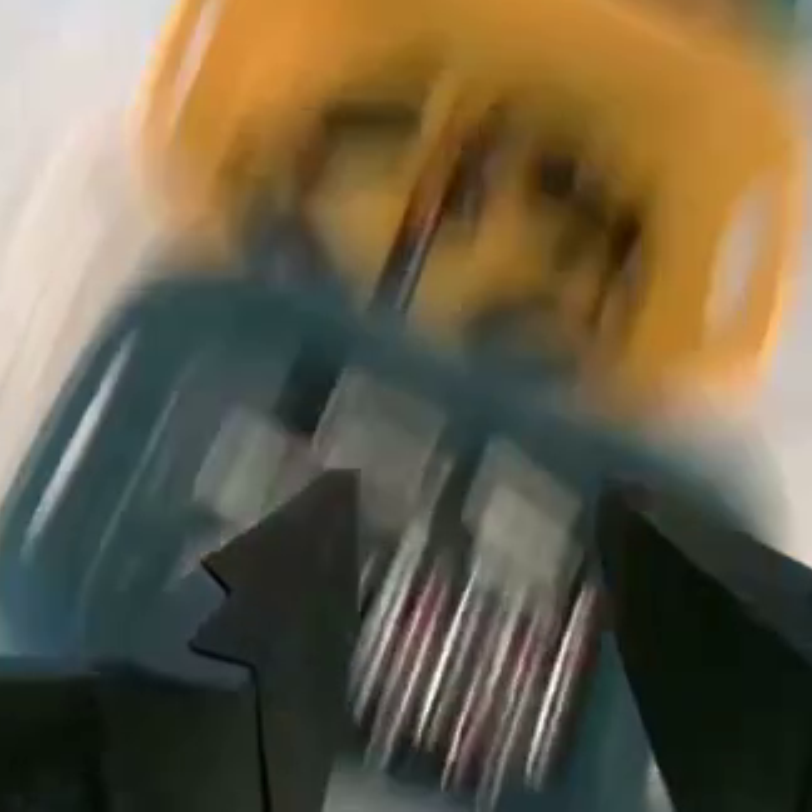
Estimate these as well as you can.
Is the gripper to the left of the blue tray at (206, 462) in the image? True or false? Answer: False
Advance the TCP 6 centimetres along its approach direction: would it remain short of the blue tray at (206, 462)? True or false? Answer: True
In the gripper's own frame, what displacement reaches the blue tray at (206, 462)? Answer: Left 5.5 centimetres, then down 3.4 centimetres, then forward 8.3 centimetres
